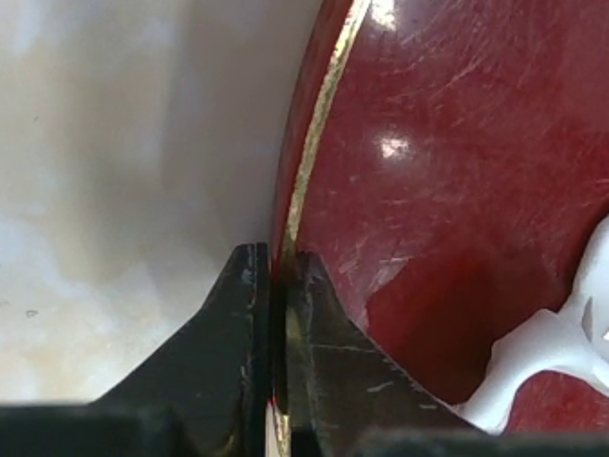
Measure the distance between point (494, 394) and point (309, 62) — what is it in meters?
0.088

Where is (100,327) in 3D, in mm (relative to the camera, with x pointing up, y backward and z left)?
(-19, -150, 39)

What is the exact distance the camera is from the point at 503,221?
6.45 inches

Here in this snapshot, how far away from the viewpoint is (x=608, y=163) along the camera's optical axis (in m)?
0.167

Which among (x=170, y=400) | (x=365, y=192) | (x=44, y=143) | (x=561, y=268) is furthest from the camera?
(x=561, y=268)

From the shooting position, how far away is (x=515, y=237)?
16.8 centimetres

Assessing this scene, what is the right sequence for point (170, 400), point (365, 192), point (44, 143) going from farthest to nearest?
point (365, 192), point (44, 143), point (170, 400)

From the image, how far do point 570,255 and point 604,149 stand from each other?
26 millimetres

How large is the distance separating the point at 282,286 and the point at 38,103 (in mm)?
49

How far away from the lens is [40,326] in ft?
0.477

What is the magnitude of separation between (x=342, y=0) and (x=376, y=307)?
70 millimetres

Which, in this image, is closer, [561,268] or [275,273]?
[275,273]

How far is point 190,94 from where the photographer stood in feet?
0.434

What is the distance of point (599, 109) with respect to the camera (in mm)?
158

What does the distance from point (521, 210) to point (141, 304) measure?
0.262 feet

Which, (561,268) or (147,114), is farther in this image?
(561,268)

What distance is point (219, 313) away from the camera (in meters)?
0.108

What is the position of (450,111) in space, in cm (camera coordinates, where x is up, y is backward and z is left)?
(2.2, -14.6, -2.7)

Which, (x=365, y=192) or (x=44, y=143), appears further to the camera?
(x=365, y=192)

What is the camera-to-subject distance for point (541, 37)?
14.5 cm

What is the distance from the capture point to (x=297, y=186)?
122mm

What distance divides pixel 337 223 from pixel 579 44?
0.189 feet

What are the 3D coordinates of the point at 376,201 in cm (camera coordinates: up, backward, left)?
(0.5, -14.9, -1.4)
